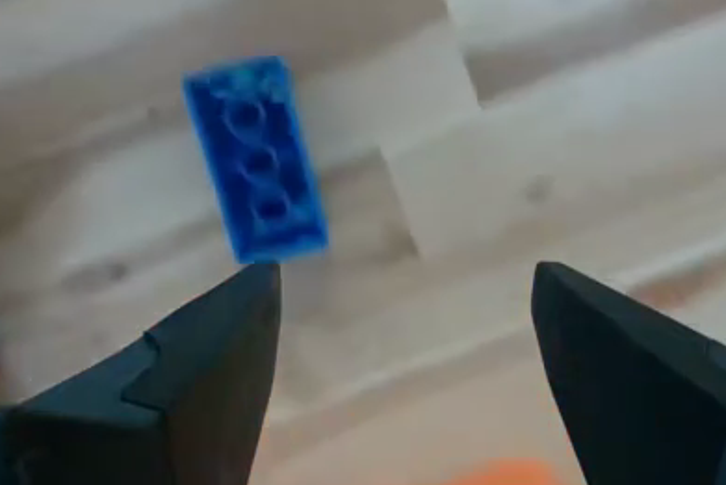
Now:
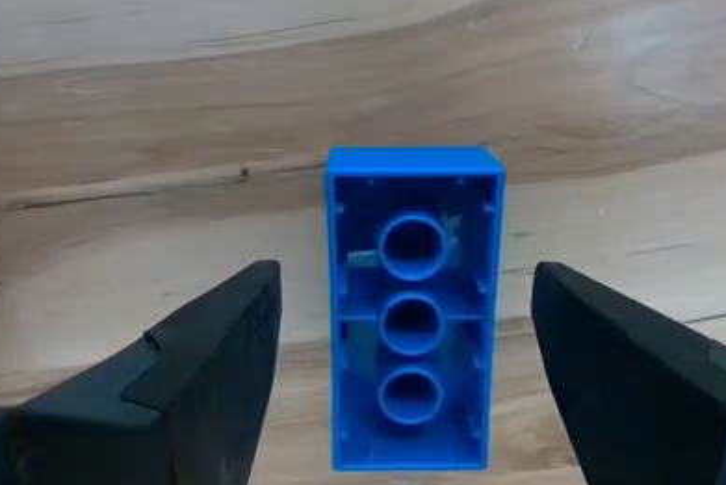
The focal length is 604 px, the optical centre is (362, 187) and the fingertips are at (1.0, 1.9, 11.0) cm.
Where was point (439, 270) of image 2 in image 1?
[263, 129]
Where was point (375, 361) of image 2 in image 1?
[246, 197]
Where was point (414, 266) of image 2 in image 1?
[250, 131]
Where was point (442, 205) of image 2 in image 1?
[254, 91]
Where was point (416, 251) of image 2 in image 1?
[249, 122]
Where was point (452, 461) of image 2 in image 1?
[304, 247]
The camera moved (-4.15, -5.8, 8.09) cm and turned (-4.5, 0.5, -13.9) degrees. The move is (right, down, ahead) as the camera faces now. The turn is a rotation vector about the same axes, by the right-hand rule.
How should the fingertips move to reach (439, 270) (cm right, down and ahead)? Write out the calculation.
Match in image 1: (263, 129)
Lens distortion: small
With the camera's turn undone = (263, 129) rotated by (4.5, -0.5, 13.9) degrees = (279, 58)
Parallax in y = 58 − 270 = -212 px
Pixels from centre = 58 − 187 = -129 px
Depth = (focal length × move down − pixels from centre × move ahead) / parallax = (604 × (-5.8) − (-129) × 8.09) / (-212) = (-3503.2 − (-1043.61)) / (-212) = -2459.59 / (-212) = 11.6 cm
Right of the camera = (x − centre x) × depth / focal length = (439 − 362) × 11.6 / 604 = 1.5 cm
Down from the camera = (y − centre y) × depth / focal length = (270 − 187) × 11.6 / 604 = 1.6 cm
From the fingertips = (right, down, depth) − fingertips = (1.5, 1.6, 11.6) − (1.0, 1.9, 11.0) = (0.5, -0.3, 0.6) cm
Would closing now pinch that exact spot? maybe
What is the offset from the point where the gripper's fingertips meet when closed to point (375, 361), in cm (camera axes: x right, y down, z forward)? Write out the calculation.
Match in image 1: (246, 197)
Lens distortion: small
With the camera's turn undone = (246, 197) rotated by (4.5, -0.5, 13.9) degrees = (247, 121)
Parallax in y = 121 − 361 = -240 px
Pixels from centre = 121 − 187 = -66 px
Depth = (focal length × move down − pixels from centre × move ahead) / parallax = (604 × (-5.8) − (-66) × 8.09) / (-240) = (-3503.2 − (-533.94)) / (-240) = -2969.26 / (-240) = 12.4 cm
Right of the camera = (x − centre x) × depth / focal length = (375 − 362) × 12.4 / 604 = 0.3 cm
Down from the camera = (y − centre y) × depth / focal length = (361 − 187) × 12.4 / 604 = 3.6 cm
From the fingertips = (right, down, depth) − fingertips = (0.3, 3.6, 12.4) − (1.0, 1.9, 11.0) = (-0.7, 1.7, 1.4) cm
Would closing now pinch that exact spot? no
